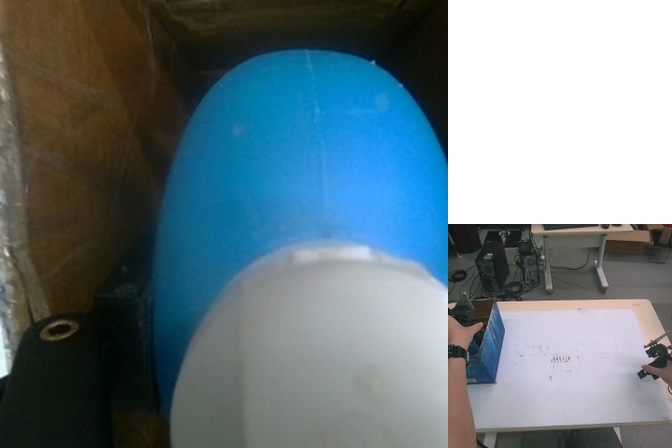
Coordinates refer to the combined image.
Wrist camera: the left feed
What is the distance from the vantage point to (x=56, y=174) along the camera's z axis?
0.079 metres

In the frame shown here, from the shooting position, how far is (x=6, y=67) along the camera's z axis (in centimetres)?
6.6

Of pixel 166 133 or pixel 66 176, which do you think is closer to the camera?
pixel 66 176

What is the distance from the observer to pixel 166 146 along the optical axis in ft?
0.461

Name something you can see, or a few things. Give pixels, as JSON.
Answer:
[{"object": "blue bottle", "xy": [312, 187]}, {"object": "white cap", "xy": [350, 358]}]

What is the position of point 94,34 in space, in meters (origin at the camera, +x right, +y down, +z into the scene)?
(-0.029, -0.043, 0.093)

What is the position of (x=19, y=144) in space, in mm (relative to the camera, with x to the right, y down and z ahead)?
(-33, -13, 68)

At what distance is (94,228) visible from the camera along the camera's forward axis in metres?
0.093

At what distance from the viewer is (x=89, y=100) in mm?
90

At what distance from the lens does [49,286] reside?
0.076m

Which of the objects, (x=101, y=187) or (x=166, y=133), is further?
(x=166, y=133)

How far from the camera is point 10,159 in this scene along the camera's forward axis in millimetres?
67

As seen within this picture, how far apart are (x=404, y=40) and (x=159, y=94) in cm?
9.2

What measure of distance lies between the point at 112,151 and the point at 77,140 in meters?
0.017

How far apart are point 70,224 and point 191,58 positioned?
12.1 centimetres

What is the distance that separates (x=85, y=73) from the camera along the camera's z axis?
0.290 feet

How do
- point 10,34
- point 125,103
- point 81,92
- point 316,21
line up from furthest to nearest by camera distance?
point 316,21 > point 125,103 > point 81,92 > point 10,34
